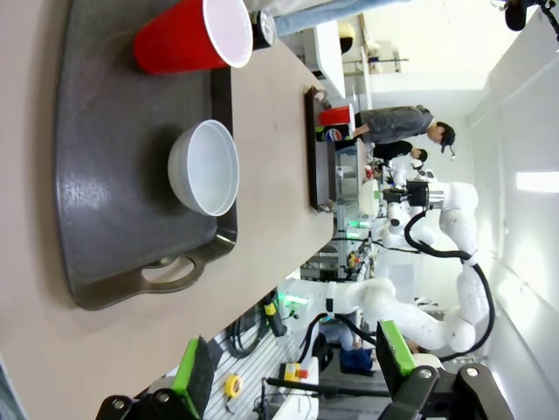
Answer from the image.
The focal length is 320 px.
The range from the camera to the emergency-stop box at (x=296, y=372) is 1092 mm.
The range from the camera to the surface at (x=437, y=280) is 4018 mm.
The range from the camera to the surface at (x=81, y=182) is 244 mm.
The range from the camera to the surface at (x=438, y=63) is 3661 mm.
